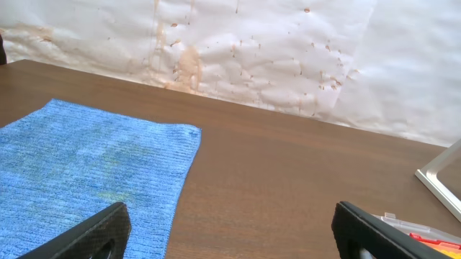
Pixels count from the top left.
Horizontally, the blue cloth at (88,157) is offset from the gripper to the left.
The forward distance from the fingertips along the gripper's axis to the blue cloth at (88,157) is 21 centimetres.
